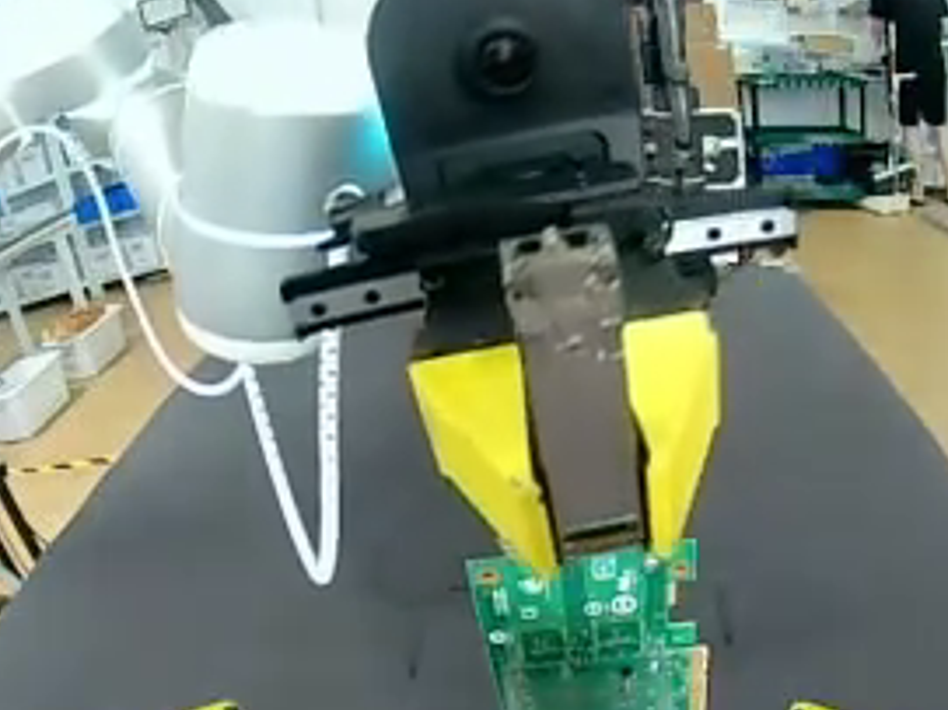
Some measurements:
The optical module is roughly 14 millimeters across.
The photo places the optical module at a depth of 96 millimeters.
